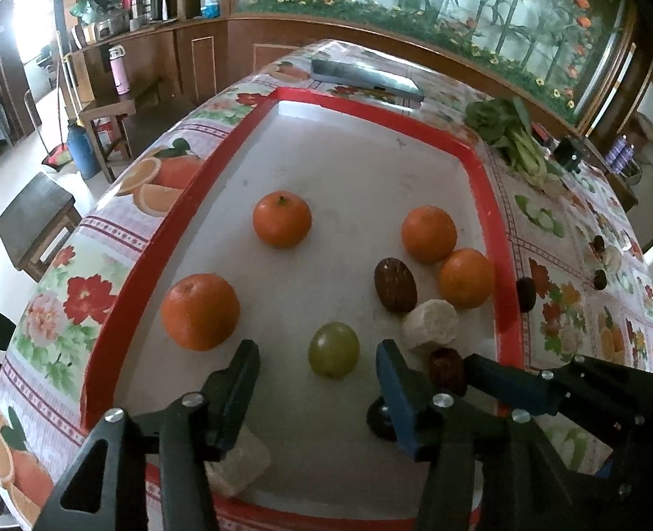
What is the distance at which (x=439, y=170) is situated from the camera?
236mm

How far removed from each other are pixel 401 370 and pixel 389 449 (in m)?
0.06

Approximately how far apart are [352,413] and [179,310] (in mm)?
91

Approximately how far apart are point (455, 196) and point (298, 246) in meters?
0.15

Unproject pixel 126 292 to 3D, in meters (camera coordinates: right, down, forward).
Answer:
(-0.092, 0.012, 0.104)

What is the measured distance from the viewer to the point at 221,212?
167mm

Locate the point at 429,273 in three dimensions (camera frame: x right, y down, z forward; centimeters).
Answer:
(6.6, 0.5, 16.9)

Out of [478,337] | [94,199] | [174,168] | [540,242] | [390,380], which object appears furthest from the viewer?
[94,199]

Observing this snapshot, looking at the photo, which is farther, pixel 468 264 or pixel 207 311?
pixel 468 264

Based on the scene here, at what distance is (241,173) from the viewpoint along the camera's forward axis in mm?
189

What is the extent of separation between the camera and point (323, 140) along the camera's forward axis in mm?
227

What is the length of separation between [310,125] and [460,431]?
25.6 cm

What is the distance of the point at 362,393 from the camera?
124 millimetres

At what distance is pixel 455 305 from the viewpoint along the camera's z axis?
0.15 meters

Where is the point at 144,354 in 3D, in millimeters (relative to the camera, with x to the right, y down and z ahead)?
(-90, 44, 112)

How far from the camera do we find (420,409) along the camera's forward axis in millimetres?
70

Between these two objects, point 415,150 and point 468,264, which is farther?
point 415,150

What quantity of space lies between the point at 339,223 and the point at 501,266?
11.3cm

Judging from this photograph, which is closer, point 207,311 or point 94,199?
point 207,311

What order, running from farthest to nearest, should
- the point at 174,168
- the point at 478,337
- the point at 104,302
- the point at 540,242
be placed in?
the point at 540,242 > the point at 174,168 > the point at 478,337 > the point at 104,302

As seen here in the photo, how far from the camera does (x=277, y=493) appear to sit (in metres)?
0.09

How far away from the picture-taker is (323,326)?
12.6 centimetres

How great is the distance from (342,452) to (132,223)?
0.592 feet
